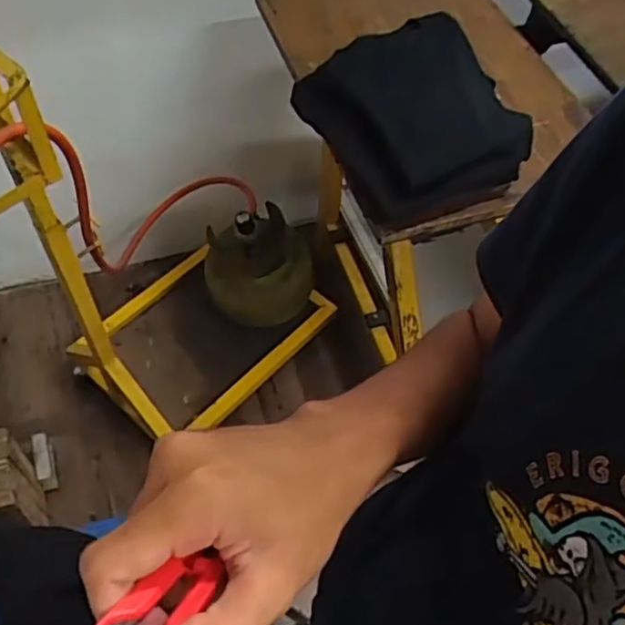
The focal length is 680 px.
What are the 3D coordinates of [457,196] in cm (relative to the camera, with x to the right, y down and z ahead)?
(19.6, -15.6, 92.0)

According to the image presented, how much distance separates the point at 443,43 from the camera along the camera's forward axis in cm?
100.1

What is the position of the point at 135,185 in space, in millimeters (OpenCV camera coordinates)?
(-435, -312, 1670)

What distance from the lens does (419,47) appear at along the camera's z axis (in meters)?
0.99

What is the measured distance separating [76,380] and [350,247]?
75.4cm

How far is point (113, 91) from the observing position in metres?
1.43

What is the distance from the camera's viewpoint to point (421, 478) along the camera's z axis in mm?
365

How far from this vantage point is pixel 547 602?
0.985 ft

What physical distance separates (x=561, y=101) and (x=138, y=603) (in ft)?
3.50

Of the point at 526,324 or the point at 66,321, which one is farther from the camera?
the point at 66,321

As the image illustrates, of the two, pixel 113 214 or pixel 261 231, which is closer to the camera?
pixel 261 231

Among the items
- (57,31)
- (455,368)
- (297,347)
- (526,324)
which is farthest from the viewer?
(297,347)

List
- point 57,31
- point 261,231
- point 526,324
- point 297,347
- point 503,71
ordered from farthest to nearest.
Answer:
point 297,347, point 261,231, point 57,31, point 503,71, point 526,324

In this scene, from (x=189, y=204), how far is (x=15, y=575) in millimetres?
1154

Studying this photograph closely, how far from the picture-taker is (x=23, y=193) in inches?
31.75

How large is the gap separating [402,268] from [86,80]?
0.75 metres

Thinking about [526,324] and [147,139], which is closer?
[526,324]

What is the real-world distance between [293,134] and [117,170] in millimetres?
463

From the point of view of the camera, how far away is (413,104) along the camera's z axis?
956 mm

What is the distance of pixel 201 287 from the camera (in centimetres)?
173.5

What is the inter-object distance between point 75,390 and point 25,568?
41.73 inches

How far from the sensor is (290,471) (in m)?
0.27

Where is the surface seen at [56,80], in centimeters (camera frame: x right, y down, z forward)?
(-51.2, -46.5, 136.3)
